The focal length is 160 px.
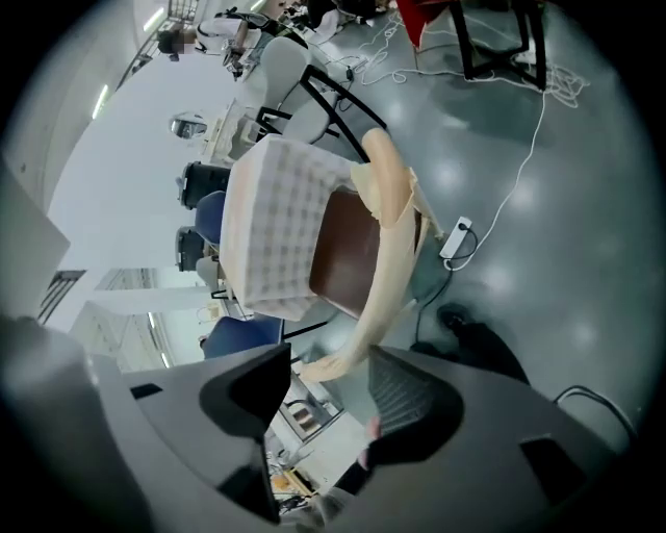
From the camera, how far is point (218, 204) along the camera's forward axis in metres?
1.132

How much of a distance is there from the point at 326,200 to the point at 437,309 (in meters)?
0.729

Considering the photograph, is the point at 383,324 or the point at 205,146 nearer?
the point at 383,324

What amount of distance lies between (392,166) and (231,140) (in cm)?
277.2

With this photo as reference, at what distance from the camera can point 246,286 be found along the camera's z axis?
1.746 ft

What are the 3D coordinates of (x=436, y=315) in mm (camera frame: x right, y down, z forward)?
(533, 225, 672)

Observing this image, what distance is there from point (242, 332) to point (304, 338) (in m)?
0.622

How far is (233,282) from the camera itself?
0.647 metres

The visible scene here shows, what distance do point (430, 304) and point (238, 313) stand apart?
2034mm

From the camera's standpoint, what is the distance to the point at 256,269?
1.768 ft

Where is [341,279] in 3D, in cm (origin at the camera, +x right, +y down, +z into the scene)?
(4.7, 3.2, 54.2)

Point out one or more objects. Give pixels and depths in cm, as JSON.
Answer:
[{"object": "brown padded chair", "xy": [349, 251], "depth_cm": 52.2}]

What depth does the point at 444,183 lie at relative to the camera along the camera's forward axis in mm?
598

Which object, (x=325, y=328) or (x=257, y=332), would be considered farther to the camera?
(x=325, y=328)

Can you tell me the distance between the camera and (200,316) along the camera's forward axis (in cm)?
464.6

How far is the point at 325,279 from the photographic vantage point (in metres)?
0.591

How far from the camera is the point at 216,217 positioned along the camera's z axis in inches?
45.52

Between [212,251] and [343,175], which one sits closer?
[343,175]
